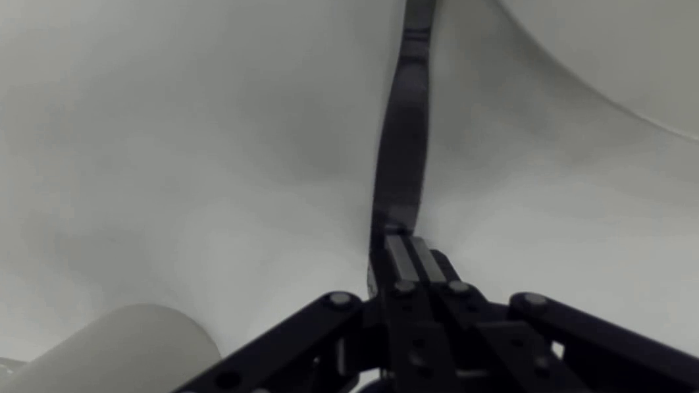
the white table at (178, 146) range from camera:
165 millimetres
the surface at (244, 331) distance from lens:
185 millimetres
depth of the surface at (572, 266):
170 millimetres
estimated depth of the surface at (349, 295):
121 millimetres
Distance (the surface at (545, 166), the white table at (178, 146)):
131 millimetres
depth at the surface at (675, 95):
130 millimetres
camera range to the surface at (138, 344):
155 millimetres
the surface at (545, 166) z distance from camera:
161 millimetres
